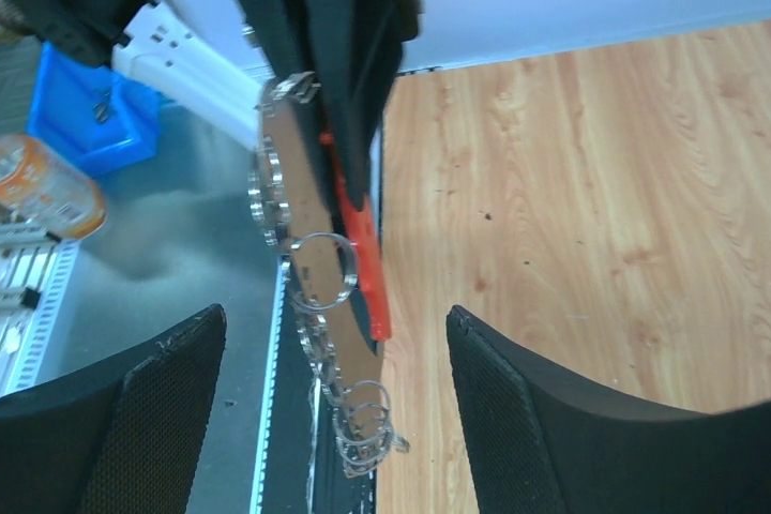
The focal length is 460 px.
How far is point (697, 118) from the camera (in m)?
0.549
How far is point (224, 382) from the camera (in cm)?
54.4
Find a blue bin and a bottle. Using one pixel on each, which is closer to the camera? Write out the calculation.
Blue bin: pixel (96, 107), depth ≈ 81.4 cm
Bottle: pixel (32, 177), depth ≈ 58.9 cm
Depths: 58.9 < 81.4
Closer to the camera: bottle
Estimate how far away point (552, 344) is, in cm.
47.8
